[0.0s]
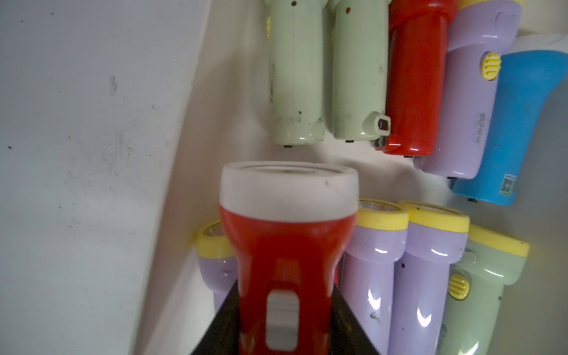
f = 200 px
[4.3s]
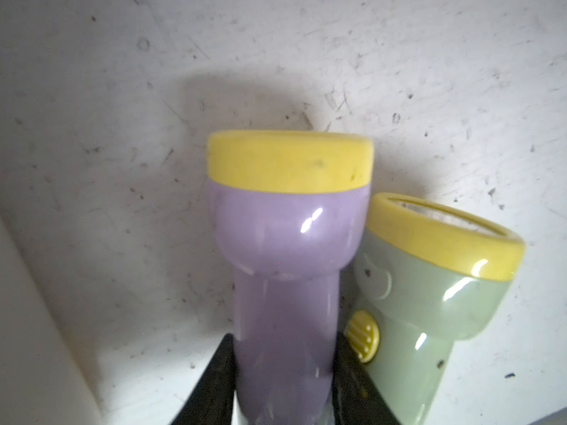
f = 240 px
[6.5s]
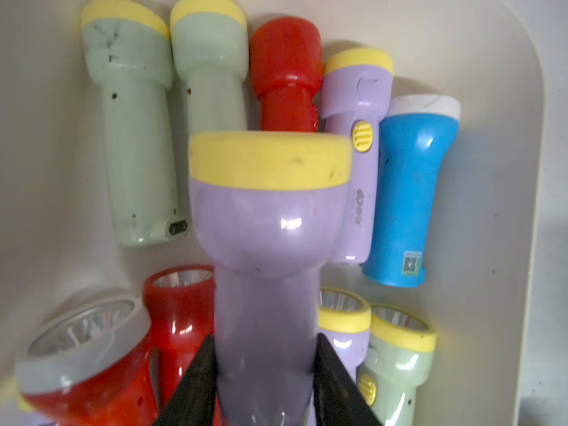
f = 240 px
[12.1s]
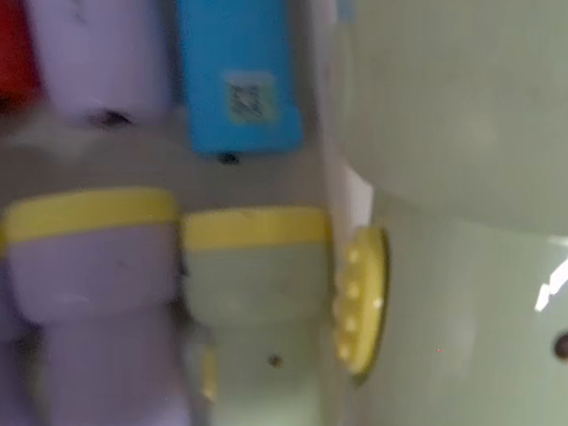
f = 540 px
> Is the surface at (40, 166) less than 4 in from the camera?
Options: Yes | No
No
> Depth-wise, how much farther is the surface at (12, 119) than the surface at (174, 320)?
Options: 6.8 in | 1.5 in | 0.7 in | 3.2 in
1.5 in
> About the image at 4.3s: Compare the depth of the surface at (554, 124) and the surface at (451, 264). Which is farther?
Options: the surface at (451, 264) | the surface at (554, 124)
the surface at (554, 124)
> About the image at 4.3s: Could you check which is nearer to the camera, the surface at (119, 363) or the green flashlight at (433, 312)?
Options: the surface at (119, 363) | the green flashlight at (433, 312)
the green flashlight at (433, 312)
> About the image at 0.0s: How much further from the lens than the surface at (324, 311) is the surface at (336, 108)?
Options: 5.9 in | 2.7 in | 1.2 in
2.7 in
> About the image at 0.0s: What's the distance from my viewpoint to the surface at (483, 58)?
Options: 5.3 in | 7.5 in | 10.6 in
5.3 in
